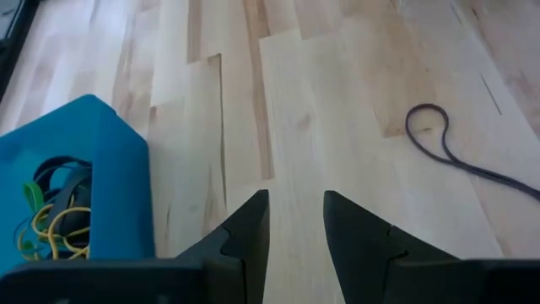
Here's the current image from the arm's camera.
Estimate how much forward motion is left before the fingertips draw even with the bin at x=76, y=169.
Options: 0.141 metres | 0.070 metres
0.141 metres
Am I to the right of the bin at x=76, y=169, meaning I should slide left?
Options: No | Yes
Yes
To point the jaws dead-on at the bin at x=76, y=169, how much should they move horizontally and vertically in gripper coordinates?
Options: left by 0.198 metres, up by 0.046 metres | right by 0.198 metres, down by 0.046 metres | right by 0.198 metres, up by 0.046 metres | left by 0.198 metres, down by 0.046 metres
left by 0.198 metres, down by 0.046 metres
